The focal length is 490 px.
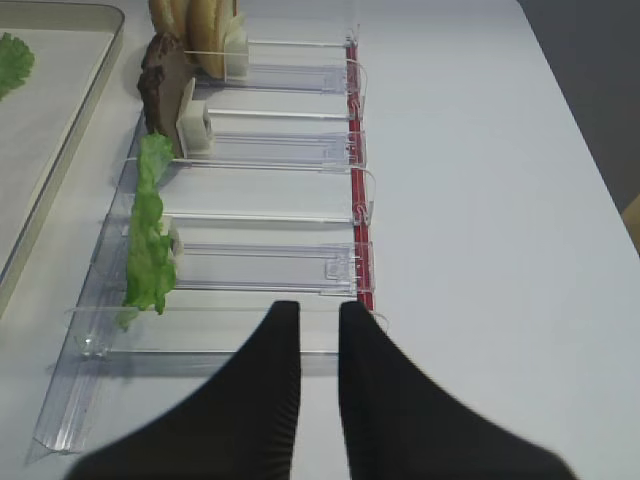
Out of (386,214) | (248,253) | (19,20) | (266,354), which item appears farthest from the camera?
(19,20)

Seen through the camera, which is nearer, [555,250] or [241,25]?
[555,250]

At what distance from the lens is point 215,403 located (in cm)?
7.2

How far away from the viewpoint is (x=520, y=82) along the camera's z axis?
482 mm

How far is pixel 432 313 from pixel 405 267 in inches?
1.50

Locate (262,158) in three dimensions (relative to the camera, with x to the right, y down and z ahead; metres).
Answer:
(-0.050, -0.055, 0.402)

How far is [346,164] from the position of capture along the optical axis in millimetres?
402

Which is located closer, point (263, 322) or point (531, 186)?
point (263, 322)

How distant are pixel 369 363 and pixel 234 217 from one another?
0.288m

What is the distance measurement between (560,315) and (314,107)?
0.263 metres

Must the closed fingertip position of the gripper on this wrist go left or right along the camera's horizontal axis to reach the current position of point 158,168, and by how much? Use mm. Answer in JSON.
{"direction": "left", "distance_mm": 90}

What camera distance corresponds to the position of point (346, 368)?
100 millimetres

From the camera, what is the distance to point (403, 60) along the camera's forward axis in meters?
0.497

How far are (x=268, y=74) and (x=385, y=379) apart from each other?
43.2cm

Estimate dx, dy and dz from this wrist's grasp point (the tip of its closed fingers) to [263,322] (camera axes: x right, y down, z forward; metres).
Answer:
(-0.012, -0.004, -0.019)

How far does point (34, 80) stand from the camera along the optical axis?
44.5 cm

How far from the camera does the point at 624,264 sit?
13.87 inches

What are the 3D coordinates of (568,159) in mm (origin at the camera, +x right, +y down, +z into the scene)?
(208, -55, 417)

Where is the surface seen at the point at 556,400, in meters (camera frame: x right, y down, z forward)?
(0.137, 0.103, 0.289)

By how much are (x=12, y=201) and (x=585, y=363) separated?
0.406 m

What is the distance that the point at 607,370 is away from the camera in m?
0.302

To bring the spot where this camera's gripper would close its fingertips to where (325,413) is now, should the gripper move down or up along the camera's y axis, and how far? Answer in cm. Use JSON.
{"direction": "down", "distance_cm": 8.2}

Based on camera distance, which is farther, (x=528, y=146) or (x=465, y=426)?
(x=528, y=146)

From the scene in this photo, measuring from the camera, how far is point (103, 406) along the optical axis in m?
0.277

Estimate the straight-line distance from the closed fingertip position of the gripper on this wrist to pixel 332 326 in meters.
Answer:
0.194

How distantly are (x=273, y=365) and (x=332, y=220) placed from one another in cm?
28.0

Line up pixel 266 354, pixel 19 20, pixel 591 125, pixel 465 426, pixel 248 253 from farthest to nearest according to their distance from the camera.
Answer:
1. pixel 591 125
2. pixel 19 20
3. pixel 248 253
4. pixel 266 354
5. pixel 465 426
